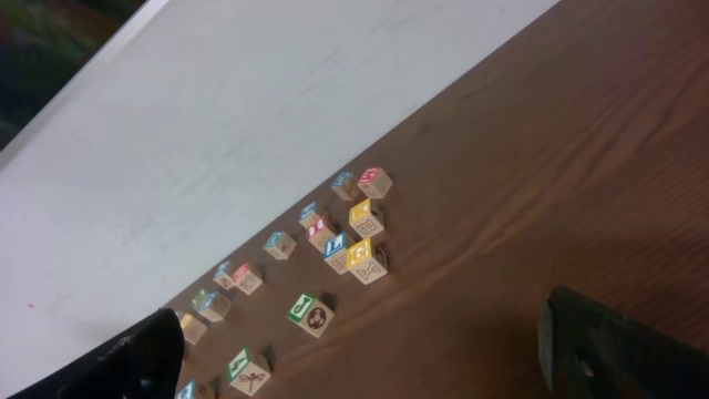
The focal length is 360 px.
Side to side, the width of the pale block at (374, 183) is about 3.8 cm.
